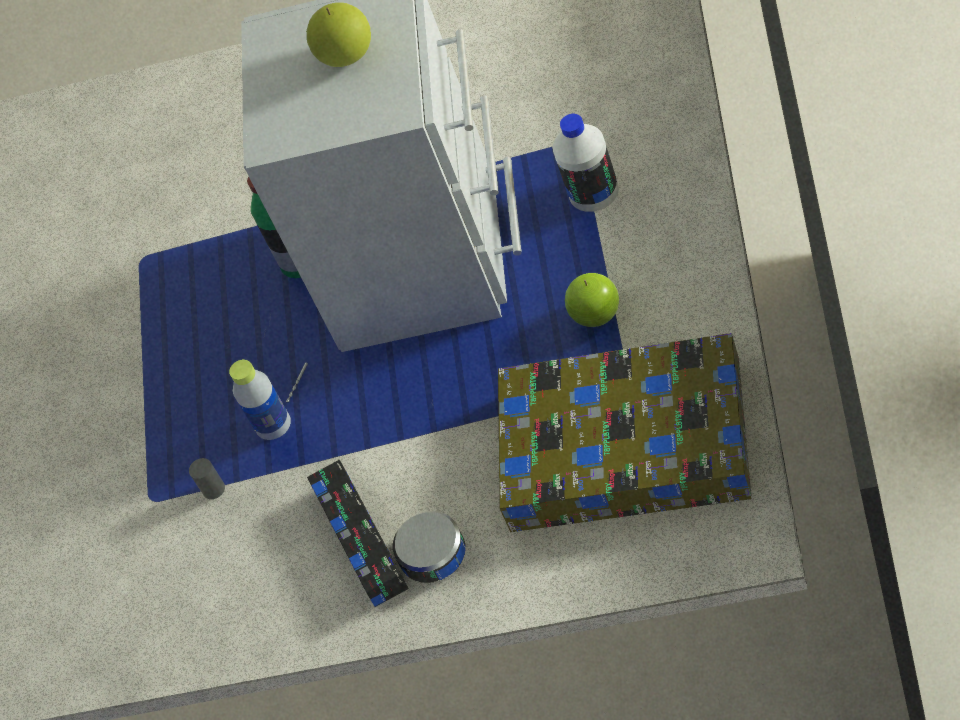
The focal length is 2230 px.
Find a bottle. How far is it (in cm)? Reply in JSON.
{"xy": [585, 165], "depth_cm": 289.5}
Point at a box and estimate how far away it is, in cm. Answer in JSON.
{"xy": [357, 533], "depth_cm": 272.1}
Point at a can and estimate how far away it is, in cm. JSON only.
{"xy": [429, 547], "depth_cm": 268.6}
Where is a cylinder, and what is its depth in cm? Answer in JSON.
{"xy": [206, 478], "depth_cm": 281.6}
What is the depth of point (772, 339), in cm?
376.5
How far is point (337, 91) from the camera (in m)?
2.674
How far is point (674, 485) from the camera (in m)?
2.626
